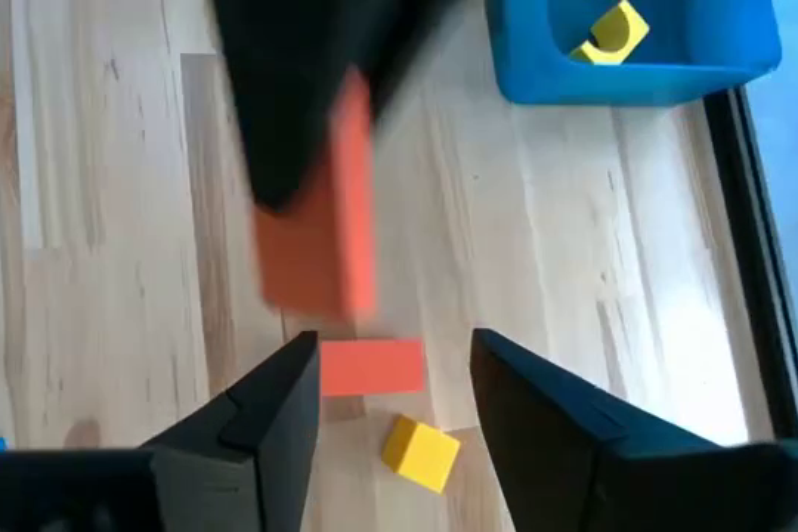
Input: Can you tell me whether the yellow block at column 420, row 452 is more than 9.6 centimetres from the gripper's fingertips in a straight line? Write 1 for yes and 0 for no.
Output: 1
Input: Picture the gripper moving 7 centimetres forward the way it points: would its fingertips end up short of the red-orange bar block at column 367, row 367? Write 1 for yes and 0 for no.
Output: 1
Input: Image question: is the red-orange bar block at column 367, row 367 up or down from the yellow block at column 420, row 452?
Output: Up
